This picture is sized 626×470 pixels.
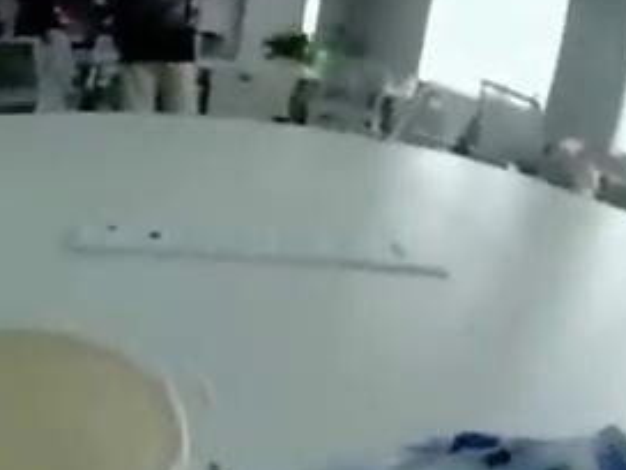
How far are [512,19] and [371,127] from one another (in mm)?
1448

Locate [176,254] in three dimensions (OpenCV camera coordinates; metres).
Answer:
(-0.093, 0.012, 0.327)

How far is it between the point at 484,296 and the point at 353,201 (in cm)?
19.7

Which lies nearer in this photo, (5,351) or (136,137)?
(5,351)

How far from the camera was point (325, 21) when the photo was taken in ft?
18.447

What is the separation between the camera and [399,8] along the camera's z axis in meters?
4.616

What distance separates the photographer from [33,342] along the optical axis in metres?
0.090

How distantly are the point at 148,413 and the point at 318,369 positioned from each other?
6.28 inches

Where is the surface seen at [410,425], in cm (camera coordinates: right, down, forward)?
(4.8, 8.6, 21.3)

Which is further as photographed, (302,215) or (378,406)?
(302,215)

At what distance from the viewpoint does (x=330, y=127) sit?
10.260 feet

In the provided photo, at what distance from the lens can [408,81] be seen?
10.799 feet

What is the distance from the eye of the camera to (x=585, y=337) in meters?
0.357

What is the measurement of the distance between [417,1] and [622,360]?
4.684 m

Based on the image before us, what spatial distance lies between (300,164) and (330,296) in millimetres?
350

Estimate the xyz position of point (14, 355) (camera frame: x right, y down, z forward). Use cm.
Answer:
(-6.5, 2.4, 9.0)

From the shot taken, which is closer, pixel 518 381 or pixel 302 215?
pixel 518 381

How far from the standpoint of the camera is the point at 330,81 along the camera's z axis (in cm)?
308.3

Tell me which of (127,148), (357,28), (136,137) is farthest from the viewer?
(357,28)

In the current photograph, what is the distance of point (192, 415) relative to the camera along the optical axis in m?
0.189

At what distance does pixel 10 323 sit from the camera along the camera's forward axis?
8.60 inches

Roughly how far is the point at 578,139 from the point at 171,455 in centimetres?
301.9

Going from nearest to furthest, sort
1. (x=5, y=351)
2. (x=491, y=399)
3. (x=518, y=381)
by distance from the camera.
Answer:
(x=5, y=351), (x=491, y=399), (x=518, y=381)
